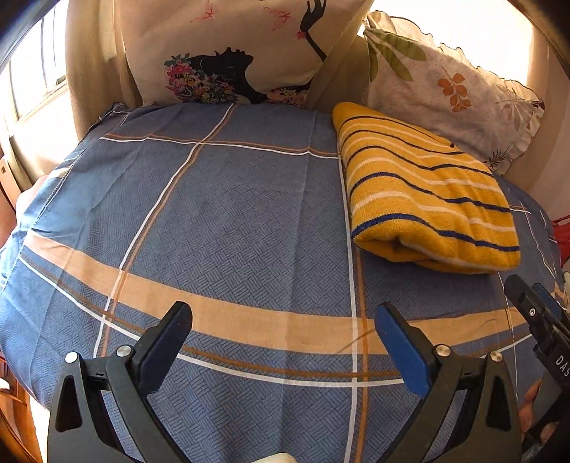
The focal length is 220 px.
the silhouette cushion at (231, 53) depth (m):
0.219
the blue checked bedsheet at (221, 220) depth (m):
0.179
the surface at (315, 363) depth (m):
0.116
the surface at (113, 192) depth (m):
0.193
